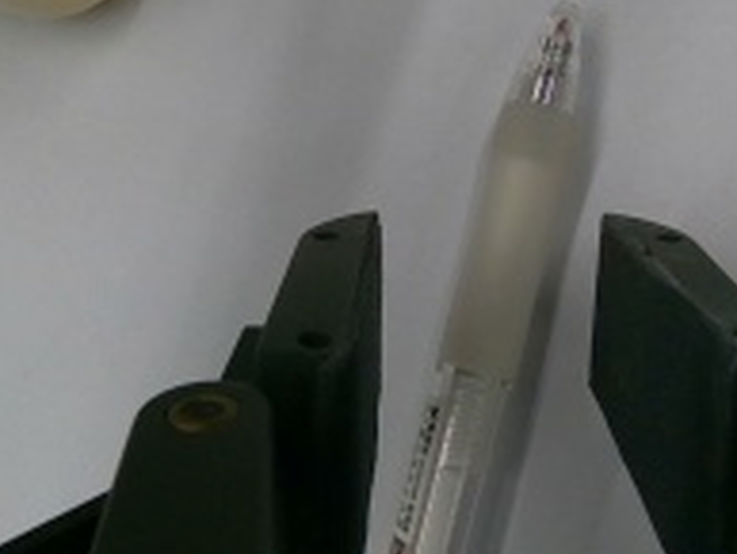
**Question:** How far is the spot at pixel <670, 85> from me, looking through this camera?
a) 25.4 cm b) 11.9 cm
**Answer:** b

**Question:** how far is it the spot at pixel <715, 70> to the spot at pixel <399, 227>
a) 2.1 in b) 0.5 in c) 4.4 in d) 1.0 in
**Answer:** a

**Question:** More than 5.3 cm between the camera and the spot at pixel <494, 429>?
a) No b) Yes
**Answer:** b

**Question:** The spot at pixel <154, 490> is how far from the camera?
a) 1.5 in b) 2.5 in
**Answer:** b

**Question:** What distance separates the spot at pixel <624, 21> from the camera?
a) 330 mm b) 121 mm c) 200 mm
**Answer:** b

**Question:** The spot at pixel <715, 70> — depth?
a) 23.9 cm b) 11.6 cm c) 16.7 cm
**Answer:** b

